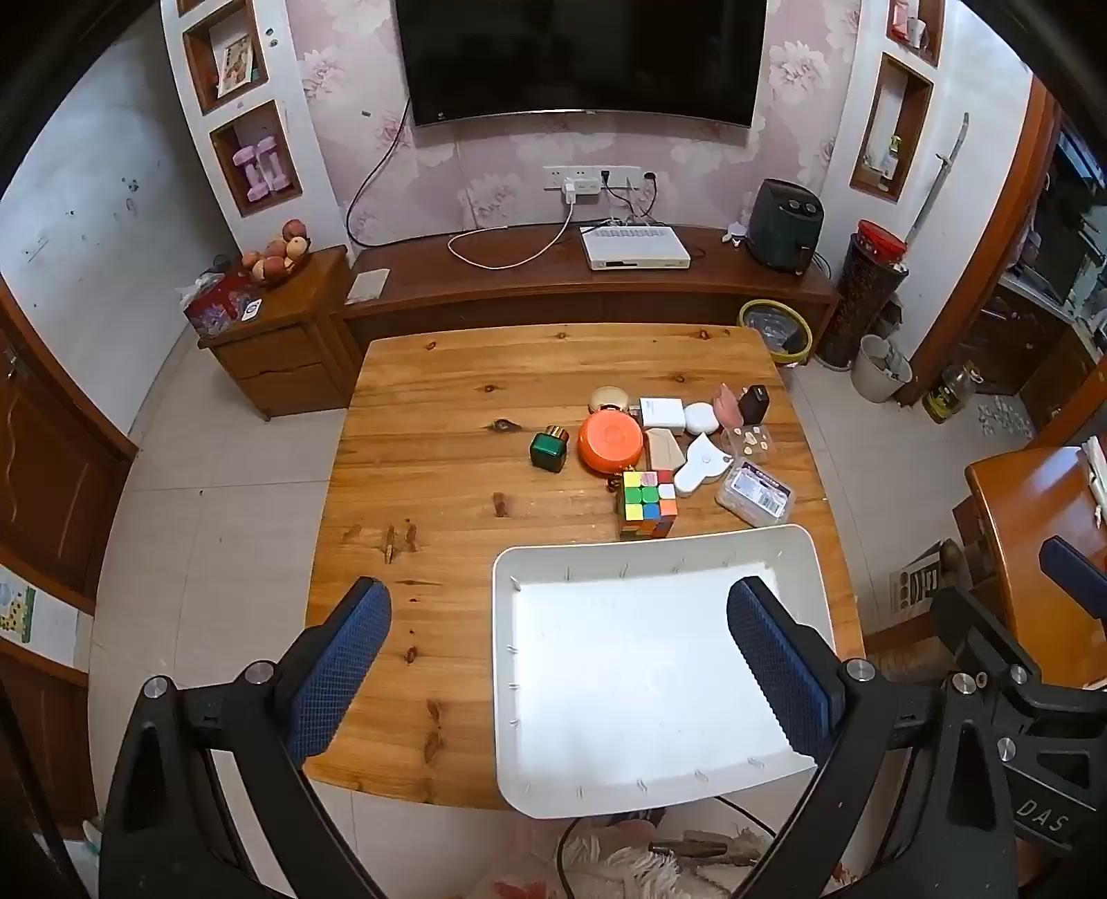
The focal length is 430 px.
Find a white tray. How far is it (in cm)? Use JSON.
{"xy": [628, 700], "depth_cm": 36.5}
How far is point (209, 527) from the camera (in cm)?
114.4
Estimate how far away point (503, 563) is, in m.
0.37
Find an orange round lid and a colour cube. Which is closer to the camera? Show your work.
Orange round lid: at (609, 441), depth ~ 47.5 cm
Colour cube: at (647, 494), depth ~ 42.5 cm
Compare the depths: 42.5 < 47.5
Closer to the camera: colour cube
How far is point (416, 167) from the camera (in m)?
1.11
